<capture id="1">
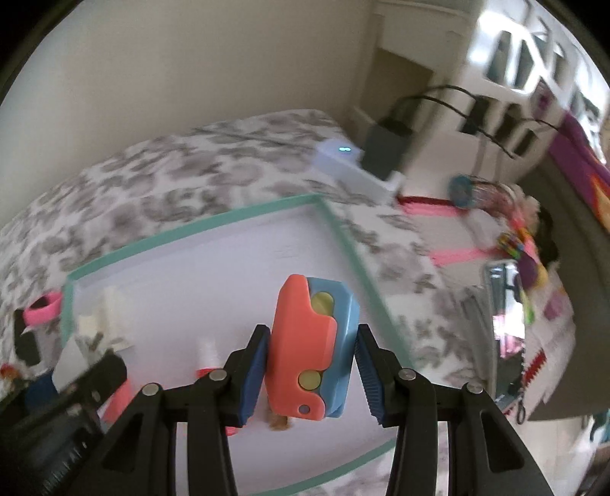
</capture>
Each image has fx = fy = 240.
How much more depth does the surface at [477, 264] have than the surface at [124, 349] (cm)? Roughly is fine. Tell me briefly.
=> Depth difference is 12 centimetres.
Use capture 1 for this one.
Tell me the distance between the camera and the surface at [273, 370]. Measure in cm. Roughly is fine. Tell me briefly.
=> Depth: 10 centimetres.
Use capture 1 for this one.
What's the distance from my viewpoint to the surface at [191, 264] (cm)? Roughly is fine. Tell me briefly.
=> 20 centimetres from the camera.
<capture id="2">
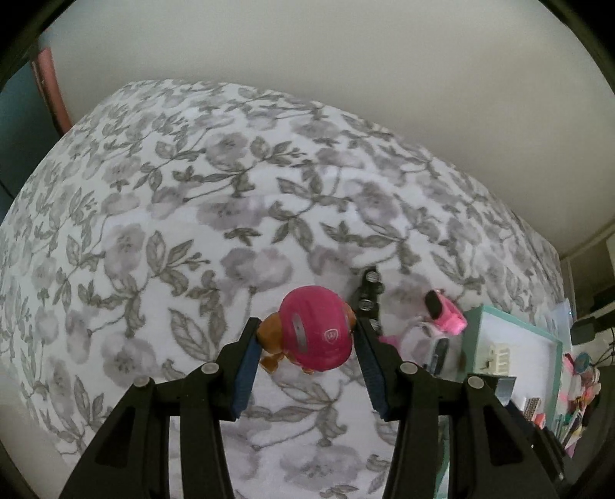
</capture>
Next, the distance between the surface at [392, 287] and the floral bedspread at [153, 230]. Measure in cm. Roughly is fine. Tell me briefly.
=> It comes to 27 centimetres.
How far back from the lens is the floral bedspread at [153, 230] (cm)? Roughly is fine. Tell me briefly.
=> 22 centimetres.
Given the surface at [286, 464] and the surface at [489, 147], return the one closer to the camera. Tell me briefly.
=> Closer: the surface at [286, 464]
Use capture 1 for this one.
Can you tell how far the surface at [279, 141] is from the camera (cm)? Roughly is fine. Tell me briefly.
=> That's 32 centimetres.
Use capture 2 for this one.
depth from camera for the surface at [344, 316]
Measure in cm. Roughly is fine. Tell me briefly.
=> Somewhere near 10 centimetres.
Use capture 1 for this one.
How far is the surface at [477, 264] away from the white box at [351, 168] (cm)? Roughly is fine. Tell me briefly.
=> Looks like 23 centimetres.
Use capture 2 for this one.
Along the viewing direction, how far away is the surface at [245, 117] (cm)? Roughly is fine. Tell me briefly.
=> Estimated at 32 centimetres.
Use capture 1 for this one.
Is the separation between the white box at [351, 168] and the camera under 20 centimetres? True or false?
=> false
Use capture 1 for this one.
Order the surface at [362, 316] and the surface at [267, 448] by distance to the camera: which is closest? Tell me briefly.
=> The surface at [267, 448] is in front.
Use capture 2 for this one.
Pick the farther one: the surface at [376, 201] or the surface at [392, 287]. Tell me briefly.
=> That would be the surface at [376, 201].
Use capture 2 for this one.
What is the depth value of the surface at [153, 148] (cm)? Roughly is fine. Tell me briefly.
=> The depth is 27 centimetres.
